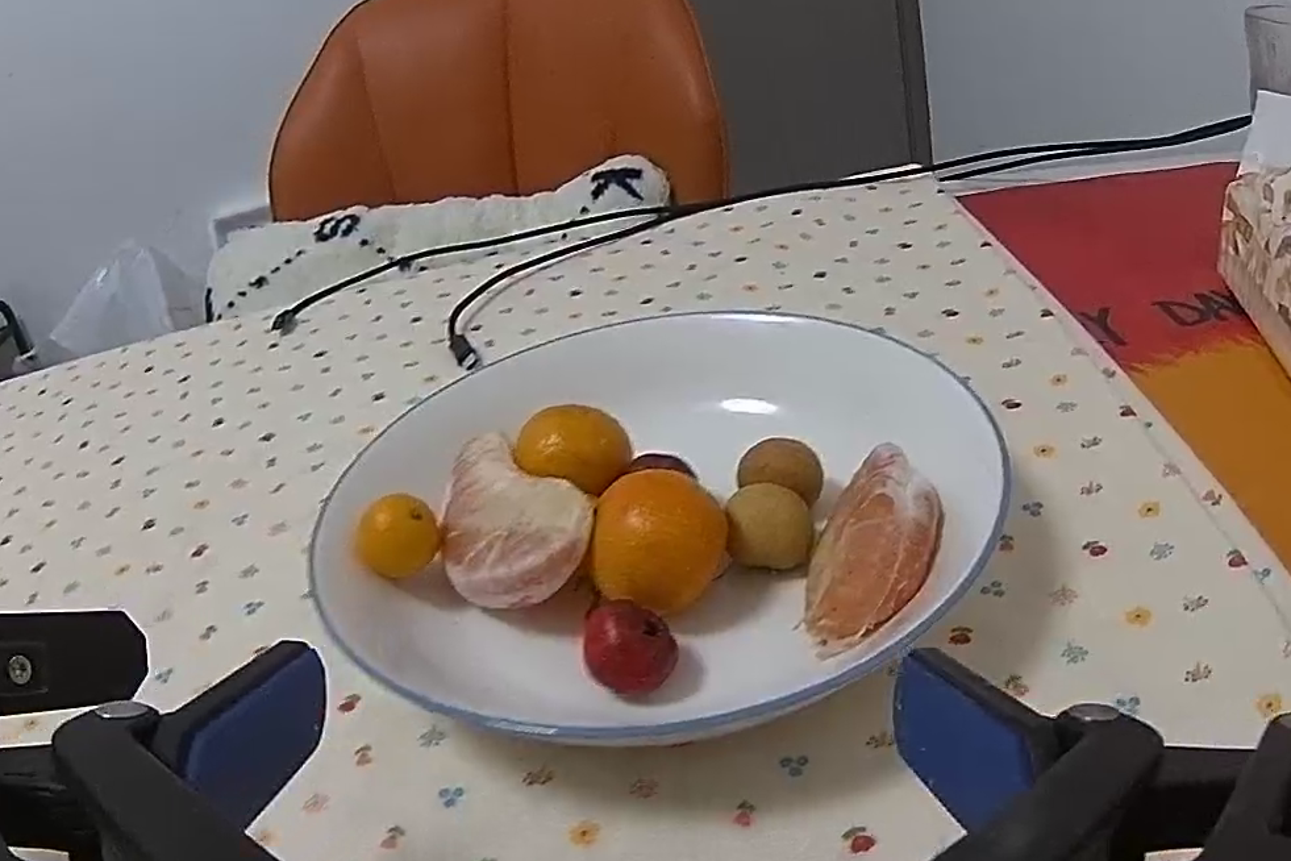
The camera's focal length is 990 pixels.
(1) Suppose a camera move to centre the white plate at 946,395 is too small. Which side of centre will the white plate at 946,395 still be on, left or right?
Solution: Right
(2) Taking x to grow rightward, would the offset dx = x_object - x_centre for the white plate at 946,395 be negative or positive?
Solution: Positive
